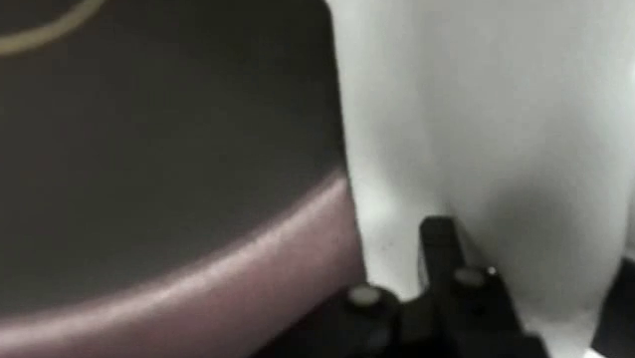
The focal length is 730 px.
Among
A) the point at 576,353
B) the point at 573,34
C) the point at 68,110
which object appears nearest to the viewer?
the point at 573,34

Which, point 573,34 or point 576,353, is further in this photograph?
point 576,353

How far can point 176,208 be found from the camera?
177mm

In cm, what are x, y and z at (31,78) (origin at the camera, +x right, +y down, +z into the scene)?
(-6.0, -2.1, 15.9)

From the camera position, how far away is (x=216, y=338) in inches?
7.08

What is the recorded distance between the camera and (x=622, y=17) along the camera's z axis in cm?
12.2

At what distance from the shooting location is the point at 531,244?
13.9 centimetres

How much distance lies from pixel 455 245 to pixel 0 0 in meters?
0.101

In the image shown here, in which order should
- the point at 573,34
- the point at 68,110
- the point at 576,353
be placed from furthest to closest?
the point at 68,110 > the point at 576,353 > the point at 573,34

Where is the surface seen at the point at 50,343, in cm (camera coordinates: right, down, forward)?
(-6.4, 4.0, 18.3)

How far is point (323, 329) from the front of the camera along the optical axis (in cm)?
11.3

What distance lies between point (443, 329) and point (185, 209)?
8.5 cm

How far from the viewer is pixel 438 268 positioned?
0.437ft

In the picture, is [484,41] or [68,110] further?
[68,110]

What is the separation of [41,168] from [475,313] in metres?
0.107

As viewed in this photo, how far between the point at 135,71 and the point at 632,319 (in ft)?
0.376

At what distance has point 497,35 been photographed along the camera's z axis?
130 mm

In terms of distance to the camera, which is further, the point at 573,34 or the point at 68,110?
the point at 68,110

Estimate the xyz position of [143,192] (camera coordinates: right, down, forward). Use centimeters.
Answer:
(-4.1, 0.3, 17.7)

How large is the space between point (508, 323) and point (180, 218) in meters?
0.092

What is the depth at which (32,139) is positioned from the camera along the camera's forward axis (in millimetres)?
167

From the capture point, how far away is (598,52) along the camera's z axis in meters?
0.125

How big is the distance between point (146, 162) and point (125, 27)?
0.108ft
